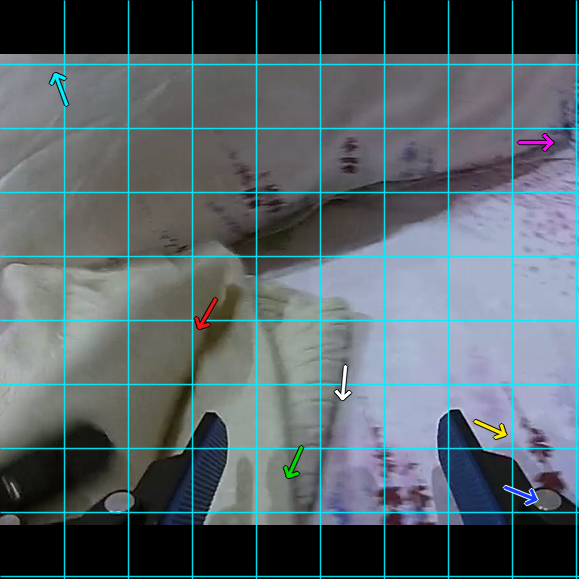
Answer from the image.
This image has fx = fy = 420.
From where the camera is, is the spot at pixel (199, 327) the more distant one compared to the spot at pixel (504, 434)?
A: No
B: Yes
B

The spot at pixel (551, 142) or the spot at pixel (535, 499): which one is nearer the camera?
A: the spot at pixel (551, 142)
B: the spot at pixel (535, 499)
B

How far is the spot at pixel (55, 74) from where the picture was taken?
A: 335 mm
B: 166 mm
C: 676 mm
B

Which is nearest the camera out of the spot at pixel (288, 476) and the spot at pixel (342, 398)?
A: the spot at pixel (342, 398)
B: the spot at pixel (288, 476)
B

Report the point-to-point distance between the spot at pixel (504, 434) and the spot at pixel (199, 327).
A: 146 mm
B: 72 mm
A

